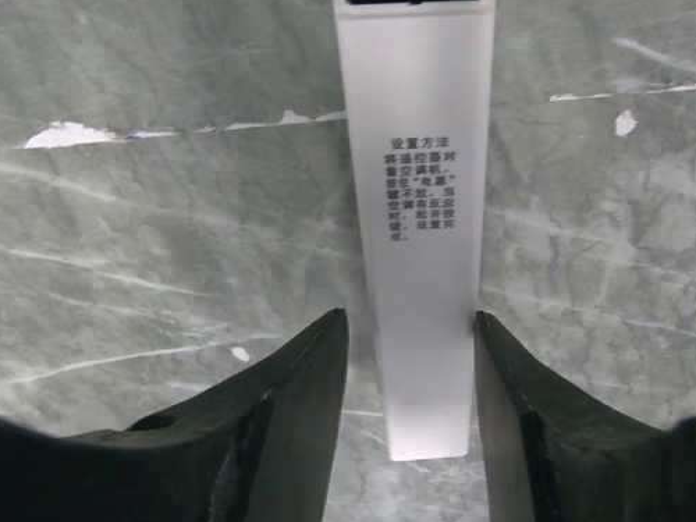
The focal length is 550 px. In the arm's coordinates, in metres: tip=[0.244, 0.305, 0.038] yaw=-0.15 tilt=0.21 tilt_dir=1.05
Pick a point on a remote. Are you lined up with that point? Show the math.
Remote: at (419, 177)
Where the gripper would land: (406, 325)
Error right in the picture ≈ 0.004 m
Error up in the picture ≈ 0.048 m
Picture right, in the arm's axes = (cos(yaw), sin(yaw)) = (cos(-0.15), sin(-0.15)) = (0.989, -0.149)
Picture up, in the arm's axes = (-sin(yaw), cos(yaw)) = (0.149, 0.989)
Move = error right · picture right + error up · picture up = 0.004 · (0.989, -0.149) + 0.048 · (0.149, 0.989) = (0.011, 0.047) m
Target = tip + move = (0.244, 0.305) + (0.011, 0.047) = (0.255, 0.352) m
Length of the move = √(0.011² + 0.047²) = 0.048 m
Lined up (within 0.02 m)? 0.048 ≥ 0.02, so no
